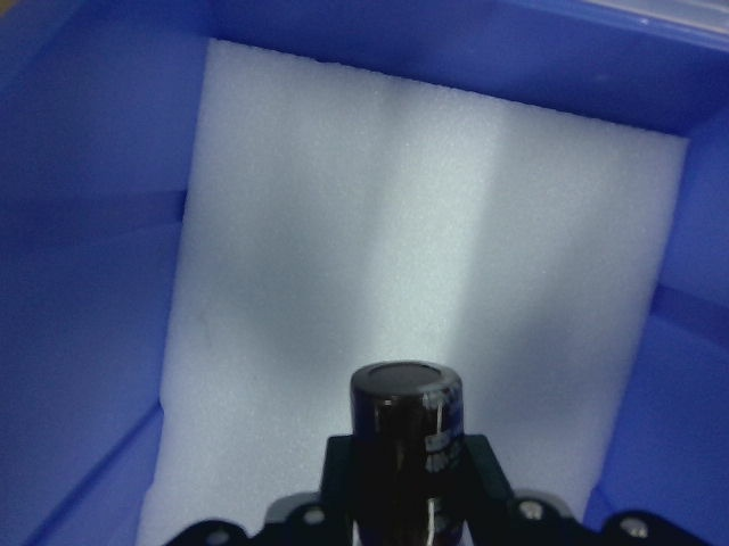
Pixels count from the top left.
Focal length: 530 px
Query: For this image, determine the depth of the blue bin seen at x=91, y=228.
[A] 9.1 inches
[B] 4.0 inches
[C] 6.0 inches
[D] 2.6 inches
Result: C
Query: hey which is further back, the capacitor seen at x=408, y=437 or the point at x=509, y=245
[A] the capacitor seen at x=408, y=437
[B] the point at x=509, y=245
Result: B
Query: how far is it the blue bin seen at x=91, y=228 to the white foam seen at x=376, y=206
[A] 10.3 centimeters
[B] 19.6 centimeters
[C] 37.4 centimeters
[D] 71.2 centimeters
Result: A
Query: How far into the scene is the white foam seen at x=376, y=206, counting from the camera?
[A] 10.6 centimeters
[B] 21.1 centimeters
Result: B
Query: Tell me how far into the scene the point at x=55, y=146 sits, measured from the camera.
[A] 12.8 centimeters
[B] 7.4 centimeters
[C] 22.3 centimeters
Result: A
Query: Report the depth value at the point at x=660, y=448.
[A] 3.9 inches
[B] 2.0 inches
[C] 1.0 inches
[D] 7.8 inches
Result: D
